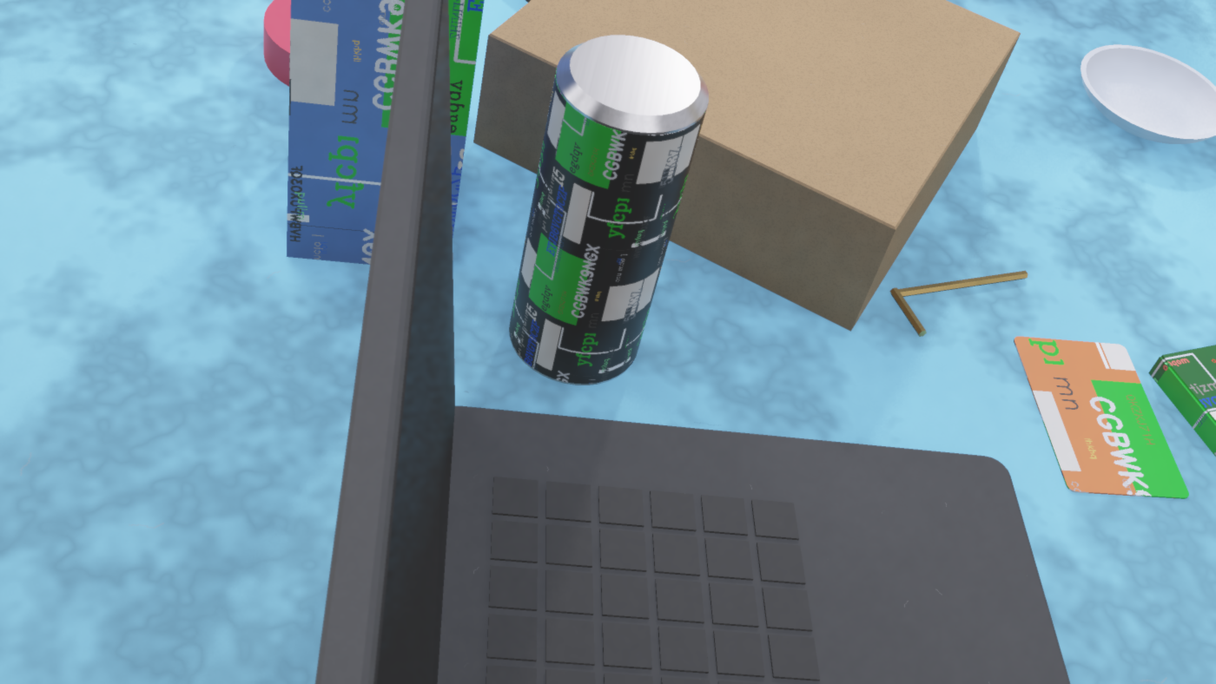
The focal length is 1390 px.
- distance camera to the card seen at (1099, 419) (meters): 0.59
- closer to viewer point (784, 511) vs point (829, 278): point (784, 511)
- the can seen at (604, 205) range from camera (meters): 0.48
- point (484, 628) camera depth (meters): 0.45
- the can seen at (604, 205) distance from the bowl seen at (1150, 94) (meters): 0.43
